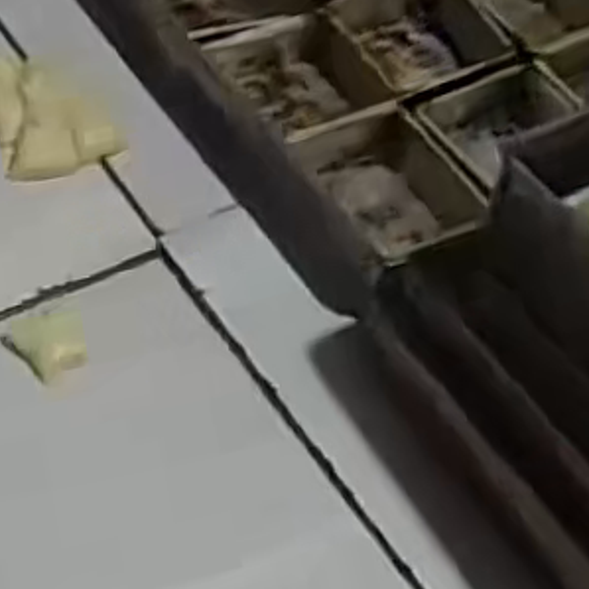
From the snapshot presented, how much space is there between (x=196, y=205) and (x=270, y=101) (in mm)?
117

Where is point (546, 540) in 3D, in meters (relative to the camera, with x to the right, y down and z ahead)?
(0.132, 0.130, 0.589)

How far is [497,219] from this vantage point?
557mm

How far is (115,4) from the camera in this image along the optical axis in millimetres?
794

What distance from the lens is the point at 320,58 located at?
812mm

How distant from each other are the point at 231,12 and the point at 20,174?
243 mm

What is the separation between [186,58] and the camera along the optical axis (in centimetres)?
77.8

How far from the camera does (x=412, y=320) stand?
0.631m

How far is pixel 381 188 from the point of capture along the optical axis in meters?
0.768

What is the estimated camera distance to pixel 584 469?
1.812ft

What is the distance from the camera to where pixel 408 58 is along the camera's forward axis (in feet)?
2.861

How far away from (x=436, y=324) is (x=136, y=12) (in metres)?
0.336

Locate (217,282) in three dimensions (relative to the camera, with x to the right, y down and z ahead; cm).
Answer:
(-4.9, -0.7, 69.9)

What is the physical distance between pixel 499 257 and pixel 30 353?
0.270m

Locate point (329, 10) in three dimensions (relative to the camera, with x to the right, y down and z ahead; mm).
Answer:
(23, -201, 813)

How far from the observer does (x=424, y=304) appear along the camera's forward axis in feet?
2.037

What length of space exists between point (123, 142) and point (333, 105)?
161 millimetres
